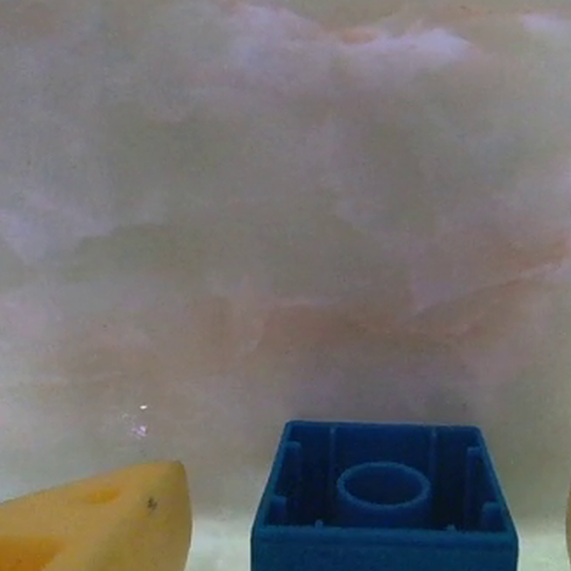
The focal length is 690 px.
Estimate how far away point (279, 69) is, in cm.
10.3
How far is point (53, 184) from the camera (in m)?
0.11
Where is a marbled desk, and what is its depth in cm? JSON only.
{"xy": [333, 169], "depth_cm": 10.5}
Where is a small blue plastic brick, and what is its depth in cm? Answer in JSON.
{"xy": [386, 564], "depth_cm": 8.0}
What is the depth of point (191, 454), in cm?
11.3
